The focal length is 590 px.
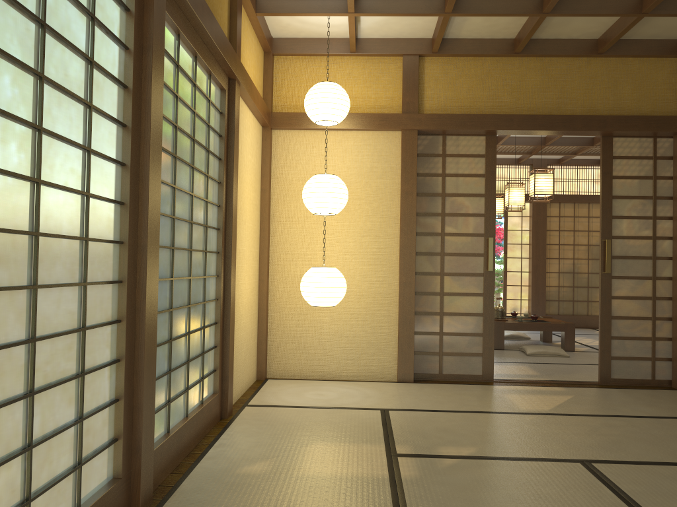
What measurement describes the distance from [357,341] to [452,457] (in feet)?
7.17

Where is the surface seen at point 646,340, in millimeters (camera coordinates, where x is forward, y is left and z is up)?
(5232, -2747, -782)

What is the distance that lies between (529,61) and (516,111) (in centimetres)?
47

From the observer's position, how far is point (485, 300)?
529 cm

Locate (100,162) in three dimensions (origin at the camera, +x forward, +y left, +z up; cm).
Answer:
(206, 84, 32)

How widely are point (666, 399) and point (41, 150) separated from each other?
4.76 metres

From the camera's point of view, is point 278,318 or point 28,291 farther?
point 278,318

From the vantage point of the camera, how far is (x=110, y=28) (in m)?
2.12

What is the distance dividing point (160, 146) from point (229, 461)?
1.59 meters

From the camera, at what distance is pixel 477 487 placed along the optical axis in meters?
2.67

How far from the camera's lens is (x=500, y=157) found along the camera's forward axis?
34.0 feet

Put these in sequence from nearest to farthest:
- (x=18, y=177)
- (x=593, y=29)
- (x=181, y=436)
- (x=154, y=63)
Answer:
(x=18, y=177) → (x=154, y=63) → (x=181, y=436) → (x=593, y=29)

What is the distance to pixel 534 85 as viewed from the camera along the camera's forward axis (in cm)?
520

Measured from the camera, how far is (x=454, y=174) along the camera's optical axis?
5.33 meters

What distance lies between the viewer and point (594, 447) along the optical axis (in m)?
3.31

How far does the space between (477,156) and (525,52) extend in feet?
3.21

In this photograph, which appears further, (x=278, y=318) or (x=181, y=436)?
(x=278, y=318)

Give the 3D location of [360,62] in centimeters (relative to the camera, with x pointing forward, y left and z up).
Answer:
(526, -20, 172)

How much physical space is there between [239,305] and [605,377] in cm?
331

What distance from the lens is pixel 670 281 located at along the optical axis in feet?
17.2

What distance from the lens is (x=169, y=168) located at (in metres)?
2.80

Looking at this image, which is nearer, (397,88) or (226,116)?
(226,116)

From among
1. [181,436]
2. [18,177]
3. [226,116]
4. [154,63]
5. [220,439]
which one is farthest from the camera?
[226,116]
